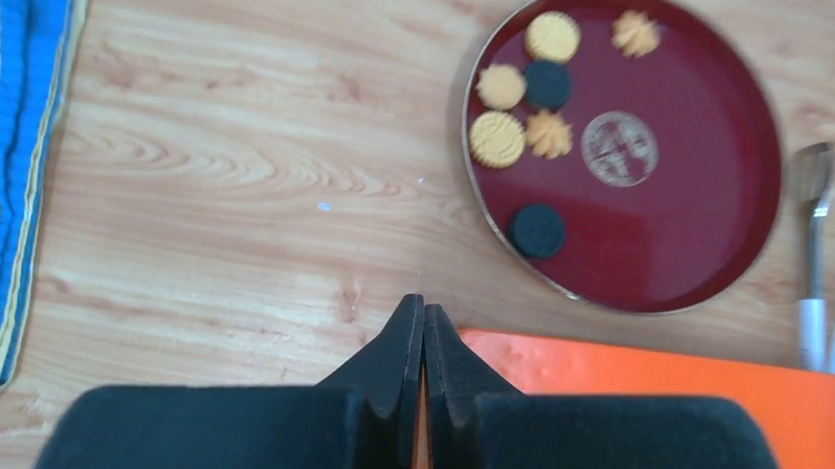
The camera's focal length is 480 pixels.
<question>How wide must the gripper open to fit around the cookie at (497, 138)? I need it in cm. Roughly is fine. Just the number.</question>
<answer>5</answer>
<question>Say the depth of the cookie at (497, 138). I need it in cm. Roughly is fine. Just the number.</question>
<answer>41</answer>
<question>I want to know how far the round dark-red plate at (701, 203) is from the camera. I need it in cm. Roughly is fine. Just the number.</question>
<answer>44</answer>
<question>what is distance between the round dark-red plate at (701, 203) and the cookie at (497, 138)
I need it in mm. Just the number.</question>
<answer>203</answer>
